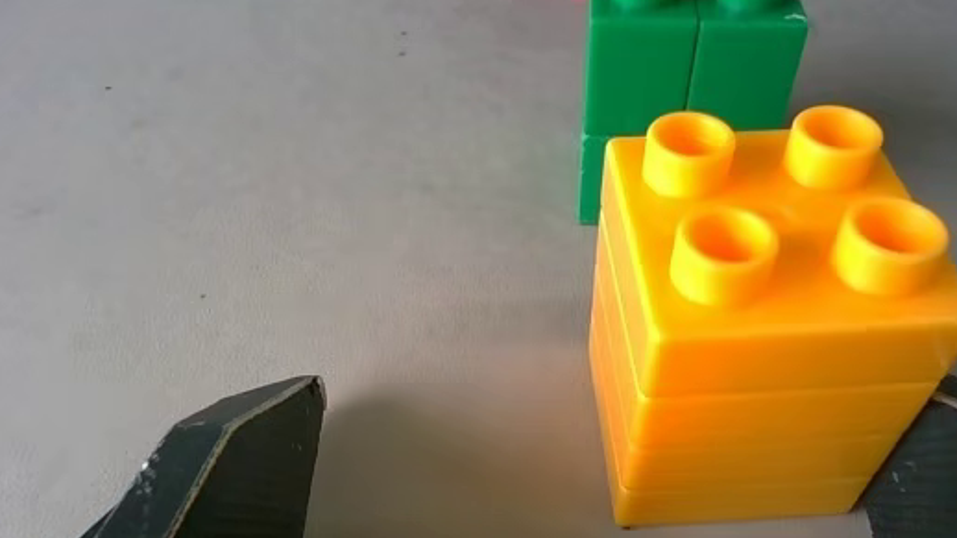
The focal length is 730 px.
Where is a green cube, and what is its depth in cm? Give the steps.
Pixel: (642, 43)
Edges: (587, 22), (696, 26)
Size in pixels = √((696 − 587)² + (26 − 22)²) = 109 px
Actual size ≈ 1.6 cm
Distance = focal length × actual size / size in pixels = 730 × 1.6 / 109 = 10.7 cm
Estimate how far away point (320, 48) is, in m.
0.17
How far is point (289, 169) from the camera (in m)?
0.14
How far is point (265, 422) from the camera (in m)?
0.08
